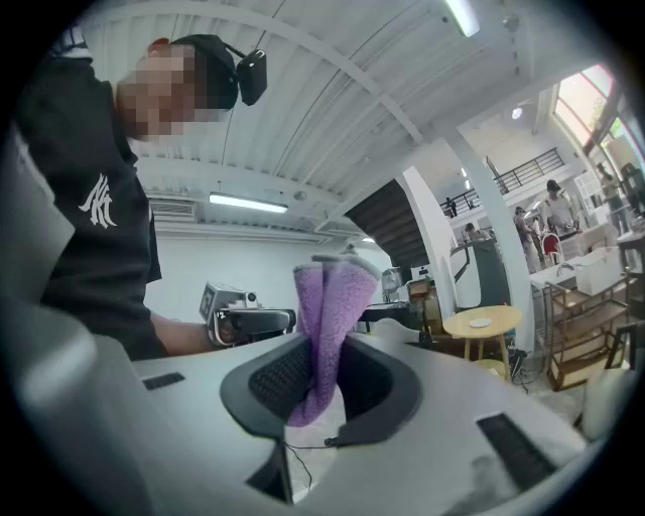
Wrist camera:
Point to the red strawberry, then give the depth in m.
Not in view.
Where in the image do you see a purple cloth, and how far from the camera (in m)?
(x=328, y=324), 0.09 m
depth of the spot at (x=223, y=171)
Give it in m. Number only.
1.73
